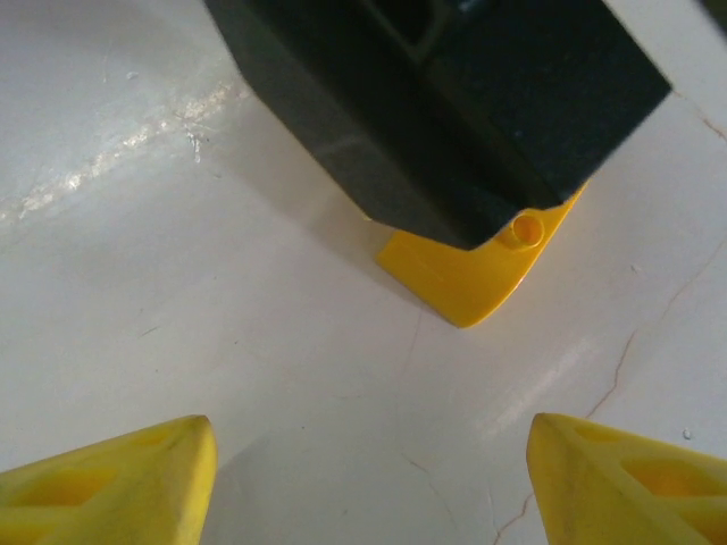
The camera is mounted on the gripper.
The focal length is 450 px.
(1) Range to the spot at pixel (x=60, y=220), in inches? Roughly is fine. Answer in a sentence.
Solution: The distance from the camera to the spot at pixel (x=60, y=220) is 4 in.
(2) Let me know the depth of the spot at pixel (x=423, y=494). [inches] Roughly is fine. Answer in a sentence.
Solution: The depth of the spot at pixel (x=423, y=494) is 5 in.
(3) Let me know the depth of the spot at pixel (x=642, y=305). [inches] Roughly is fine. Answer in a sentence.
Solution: The z-distance from the camera to the spot at pixel (x=642, y=305) is 5 in.
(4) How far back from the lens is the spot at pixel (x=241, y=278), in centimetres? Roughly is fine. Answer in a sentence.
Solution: From where the picture was taken, the spot at pixel (x=241, y=278) is about 12 cm away.
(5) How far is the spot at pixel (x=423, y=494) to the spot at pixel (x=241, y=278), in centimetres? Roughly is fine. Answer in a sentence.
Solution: The vector from the spot at pixel (x=423, y=494) to the spot at pixel (x=241, y=278) has a length of 7 cm.
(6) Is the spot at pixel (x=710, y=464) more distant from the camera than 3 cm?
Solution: Yes
